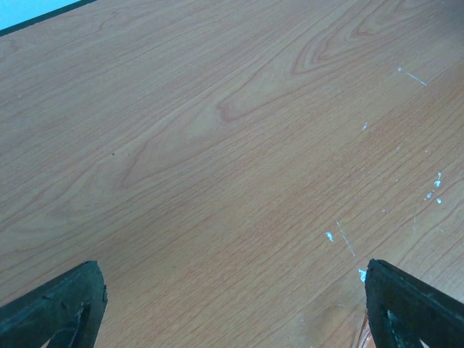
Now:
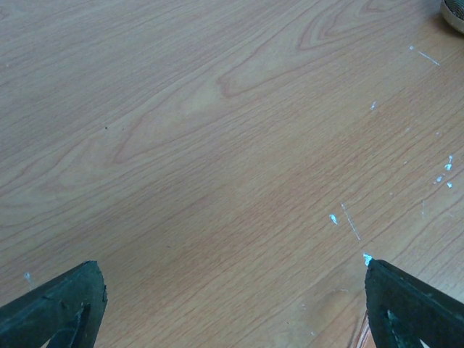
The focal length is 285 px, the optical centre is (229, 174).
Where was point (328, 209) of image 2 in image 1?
[324, 227]
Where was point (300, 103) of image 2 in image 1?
[296, 125]
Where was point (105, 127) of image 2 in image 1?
[112, 154]
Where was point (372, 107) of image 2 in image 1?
[364, 128]
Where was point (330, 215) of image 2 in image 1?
[327, 233]
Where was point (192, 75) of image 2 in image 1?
[193, 101]
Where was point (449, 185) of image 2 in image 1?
[439, 201]
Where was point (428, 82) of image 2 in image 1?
[416, 102]
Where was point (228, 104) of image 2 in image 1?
[227, 128]
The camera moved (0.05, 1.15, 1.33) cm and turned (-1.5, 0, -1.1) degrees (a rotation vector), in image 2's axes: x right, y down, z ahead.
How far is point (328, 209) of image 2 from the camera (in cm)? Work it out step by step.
Match in image 1: (324, 227)
Lens distortion: small
Without the rotation = (324, 227) rotated by (1.5, 0, 1.1) degrees = (323, 221)
Disparity in y = 221 - 209 = 12 px
Pixels from centre = 221 - 174 = 47 px
Depth = (focal length · move down - pixels from centre · move ahead) / disparity = (285 · 1.15 - 47 · 1.33) / 12 = (327.75 - 62.51) / 12 = 265.24 / 12 = 22.1 cm
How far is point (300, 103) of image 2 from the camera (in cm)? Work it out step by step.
Match in image 1: (296, 125)
Lens distortion: small
Without the rotation = (296, 125) rotated by (1.5, 0, 1.1) degrees = (297, 119)
Disparity in y = 119 - 103 = 16 px
Pixels from centre = 119 - 174 = -55 px
Depth = (focal length · move down - pixels from centre · move ahead) / disparity = (285 · 1.15 - (-55) · 1.33) / 16 = (327.75 - (-73.15)) / 16 = 400.9 / 16 = 25.1 cm
